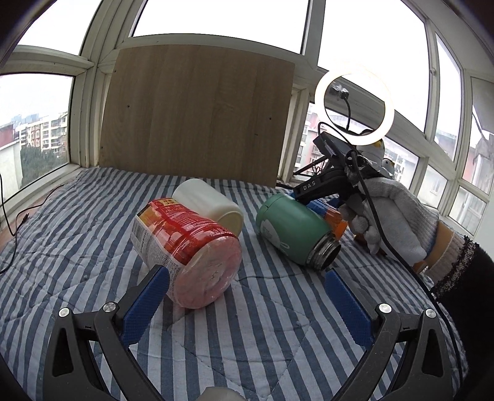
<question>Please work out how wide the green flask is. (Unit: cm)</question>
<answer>7.2 centimeters.</answer>
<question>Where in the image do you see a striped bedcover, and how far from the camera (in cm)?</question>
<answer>(272, 333), 15.3 centimeters</answer>
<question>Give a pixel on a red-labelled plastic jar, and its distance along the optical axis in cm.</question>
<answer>(185, 247), 13.3 centimeters</answer>
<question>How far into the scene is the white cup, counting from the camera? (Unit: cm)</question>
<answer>22.9 centimeters.</answer>
